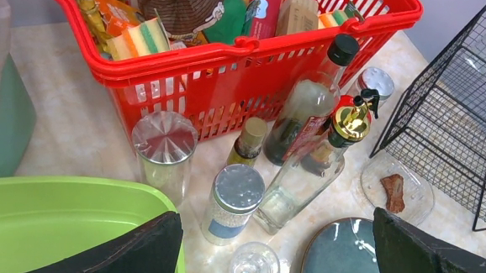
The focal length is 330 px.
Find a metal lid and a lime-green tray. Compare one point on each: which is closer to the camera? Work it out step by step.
Metal lid: at (165, 137), depth ≈ 35.7 cm
Lime-green tray: at (55, 217), depth ≈ 42.2 cm
Comparison: 35.7 < 42.2
Closer: metal lid
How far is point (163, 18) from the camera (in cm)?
46.2
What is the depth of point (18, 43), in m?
0.526
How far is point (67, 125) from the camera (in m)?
0.490
